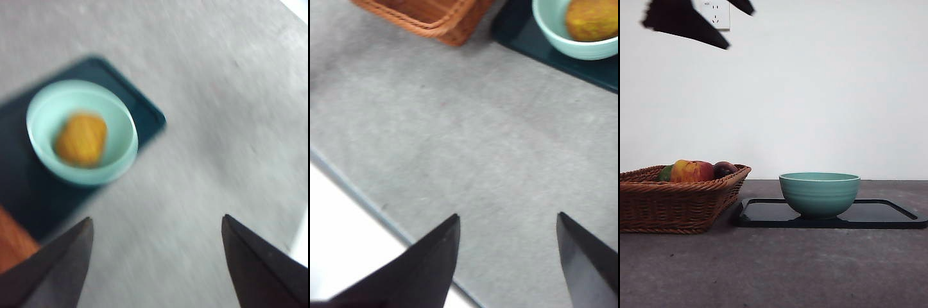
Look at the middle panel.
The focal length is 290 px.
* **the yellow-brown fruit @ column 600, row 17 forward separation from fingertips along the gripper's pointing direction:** 0.21 m
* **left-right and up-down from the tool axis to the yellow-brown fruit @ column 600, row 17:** right 0.09 m; up 0.09 m
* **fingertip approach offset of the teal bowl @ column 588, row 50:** 0.19 m
